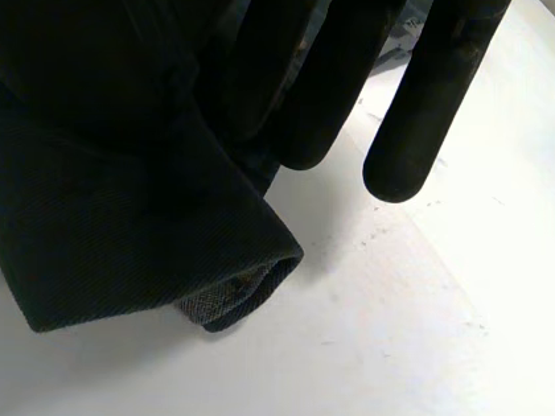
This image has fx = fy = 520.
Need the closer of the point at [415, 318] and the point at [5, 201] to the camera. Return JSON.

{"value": "point at [5, 201]"}

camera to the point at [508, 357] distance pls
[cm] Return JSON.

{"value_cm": 18.2}

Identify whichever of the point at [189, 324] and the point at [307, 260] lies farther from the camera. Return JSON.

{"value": "point at [307, 260]"}

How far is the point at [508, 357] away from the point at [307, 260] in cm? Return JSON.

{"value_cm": 8.4}

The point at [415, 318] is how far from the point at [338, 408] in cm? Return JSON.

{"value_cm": 4.3}

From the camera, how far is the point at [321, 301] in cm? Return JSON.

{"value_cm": 14.5}

